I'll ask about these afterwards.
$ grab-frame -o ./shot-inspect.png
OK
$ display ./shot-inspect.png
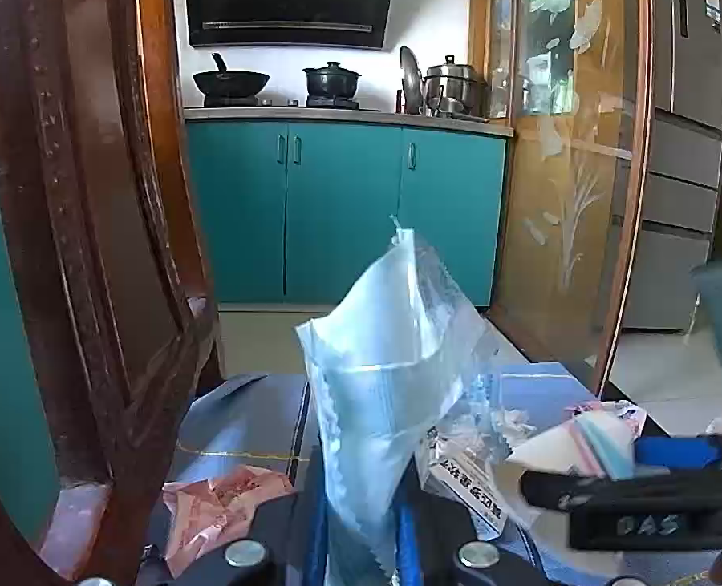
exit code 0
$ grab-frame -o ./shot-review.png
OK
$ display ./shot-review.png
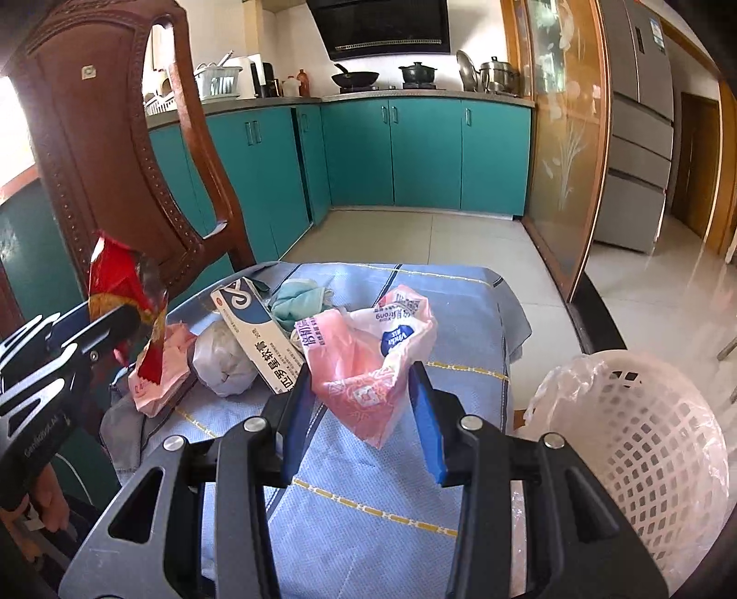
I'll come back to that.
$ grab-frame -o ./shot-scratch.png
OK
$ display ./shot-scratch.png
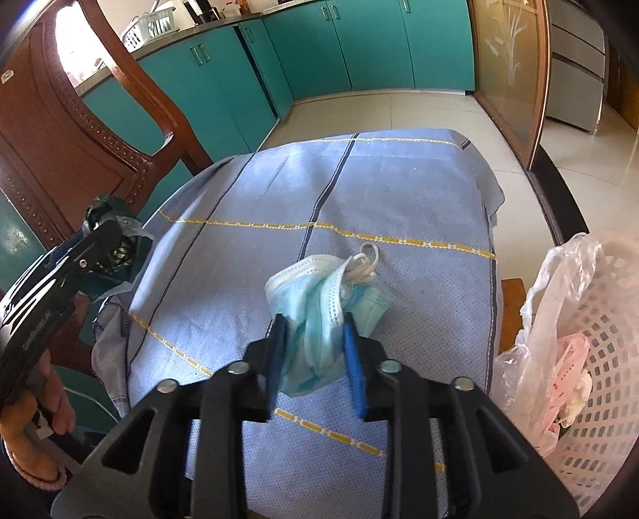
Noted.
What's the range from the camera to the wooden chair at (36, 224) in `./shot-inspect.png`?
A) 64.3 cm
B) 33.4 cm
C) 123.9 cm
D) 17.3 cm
D
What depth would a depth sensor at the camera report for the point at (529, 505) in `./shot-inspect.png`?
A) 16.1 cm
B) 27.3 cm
A
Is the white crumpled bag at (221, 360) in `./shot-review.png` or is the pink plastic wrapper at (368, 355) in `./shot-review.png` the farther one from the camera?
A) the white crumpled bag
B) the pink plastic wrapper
A
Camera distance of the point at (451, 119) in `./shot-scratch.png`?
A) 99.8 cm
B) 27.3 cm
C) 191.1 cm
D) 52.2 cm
A
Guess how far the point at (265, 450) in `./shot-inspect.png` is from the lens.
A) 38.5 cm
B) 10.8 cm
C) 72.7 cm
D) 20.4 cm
A
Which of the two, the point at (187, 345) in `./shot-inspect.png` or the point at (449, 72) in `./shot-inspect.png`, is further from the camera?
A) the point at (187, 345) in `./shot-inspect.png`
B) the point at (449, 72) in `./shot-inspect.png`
B
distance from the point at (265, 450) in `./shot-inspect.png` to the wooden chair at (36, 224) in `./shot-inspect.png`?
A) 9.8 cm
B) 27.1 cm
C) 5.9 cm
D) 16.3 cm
B
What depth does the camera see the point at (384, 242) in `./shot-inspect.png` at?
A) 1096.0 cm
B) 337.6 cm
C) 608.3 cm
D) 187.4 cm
D
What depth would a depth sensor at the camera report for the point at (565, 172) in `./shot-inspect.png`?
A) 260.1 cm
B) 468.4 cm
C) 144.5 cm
C
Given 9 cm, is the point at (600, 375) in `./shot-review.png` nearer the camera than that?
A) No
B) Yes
A
